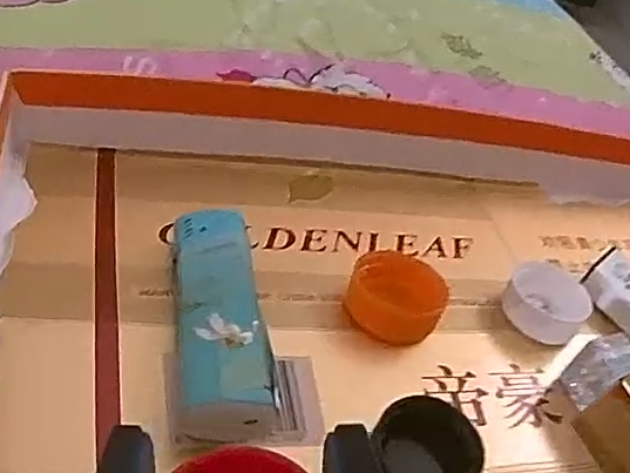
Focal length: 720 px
1. A lid slides in horizontally and hides the orange cap at (397, 301) only after hiding the white cap at (546, 301). From which side of the image does it enter: left or right?
right
2. Sharing only one half of the picture, right or left, which half would mostly leave out the white cap at (546, 301)?
left
